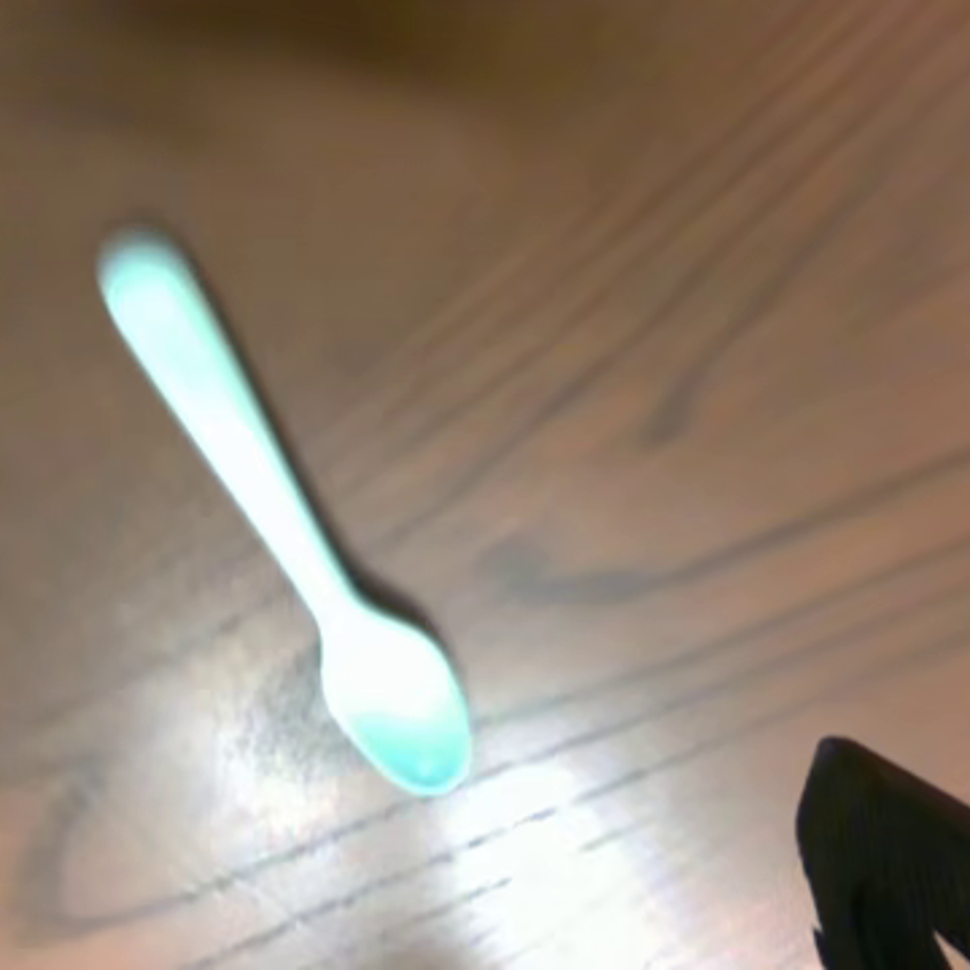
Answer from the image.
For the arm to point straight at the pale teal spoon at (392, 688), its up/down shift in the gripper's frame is 8 cm down.
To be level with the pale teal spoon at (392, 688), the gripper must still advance 12 cm.
